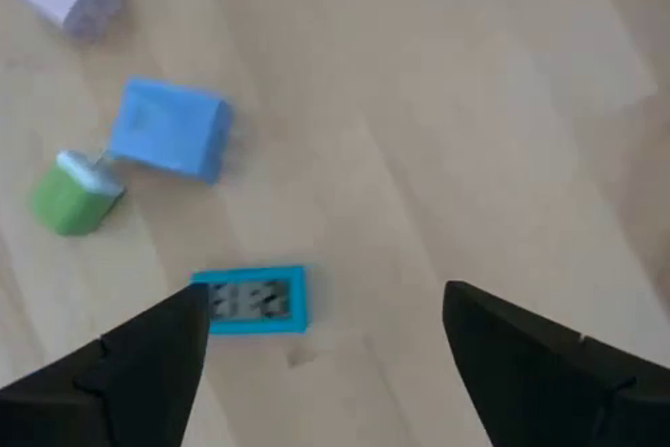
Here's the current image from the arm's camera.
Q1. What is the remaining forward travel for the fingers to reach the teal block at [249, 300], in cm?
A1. 11.3

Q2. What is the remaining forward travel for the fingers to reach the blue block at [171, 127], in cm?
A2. 14.2

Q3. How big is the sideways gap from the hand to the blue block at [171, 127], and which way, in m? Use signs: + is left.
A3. +0.074

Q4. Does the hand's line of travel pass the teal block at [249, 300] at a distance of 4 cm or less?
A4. no

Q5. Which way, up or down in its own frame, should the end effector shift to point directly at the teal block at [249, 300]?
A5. down

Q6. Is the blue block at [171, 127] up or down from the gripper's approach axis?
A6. up

